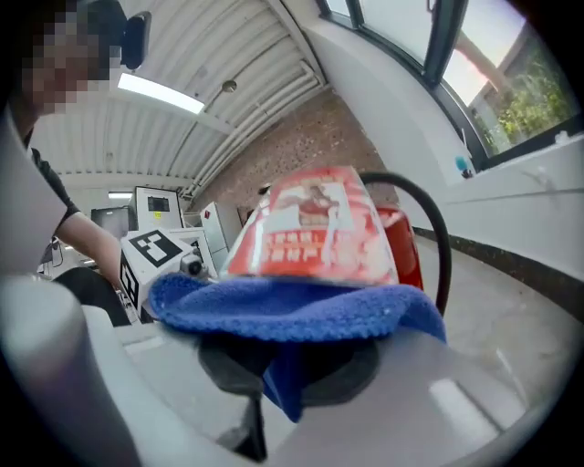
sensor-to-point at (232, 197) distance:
9.2ft.
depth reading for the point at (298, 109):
6.2ft.
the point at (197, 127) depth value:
6.1ft.
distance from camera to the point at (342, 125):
5.4ft.
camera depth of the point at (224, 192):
9.6ft.
